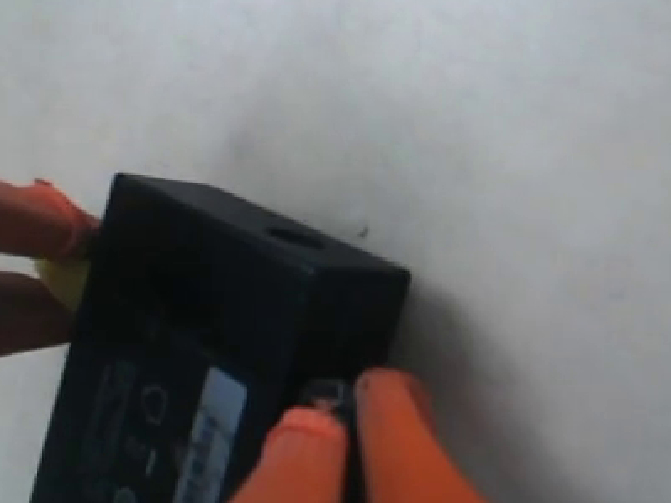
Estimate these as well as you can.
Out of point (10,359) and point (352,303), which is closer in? point (352,303)
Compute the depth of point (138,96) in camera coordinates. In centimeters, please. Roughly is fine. Maybe 18 centimeters.
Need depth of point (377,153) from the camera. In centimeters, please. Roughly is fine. Looks like 15 centimeters.
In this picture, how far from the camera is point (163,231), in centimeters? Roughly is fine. It's 13 centimeters away.
